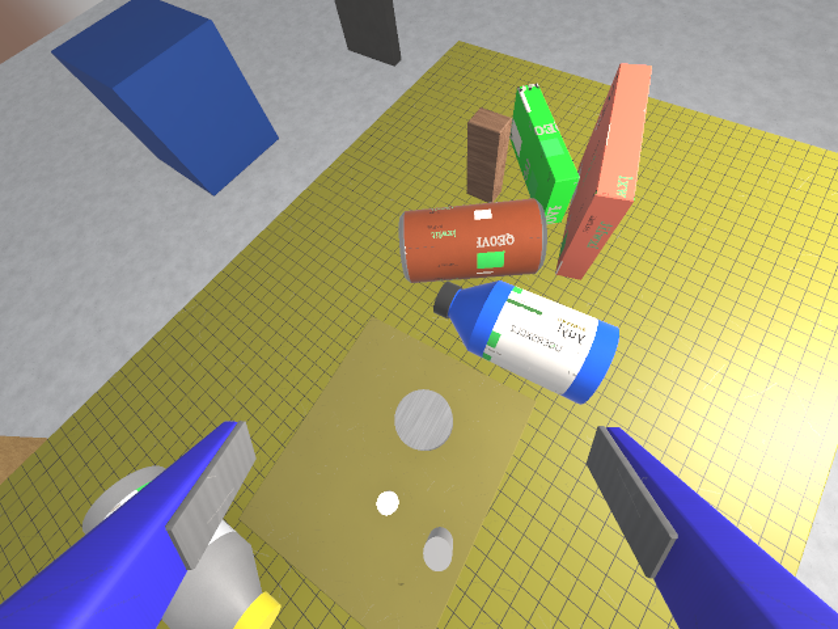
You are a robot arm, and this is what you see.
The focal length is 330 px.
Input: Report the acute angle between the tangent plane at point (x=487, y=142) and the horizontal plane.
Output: around 90°
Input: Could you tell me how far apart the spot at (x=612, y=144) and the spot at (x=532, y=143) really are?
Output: around 10.4 cm
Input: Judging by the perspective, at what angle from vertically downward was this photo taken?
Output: around 24°
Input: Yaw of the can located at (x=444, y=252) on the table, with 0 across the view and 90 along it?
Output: around 1°
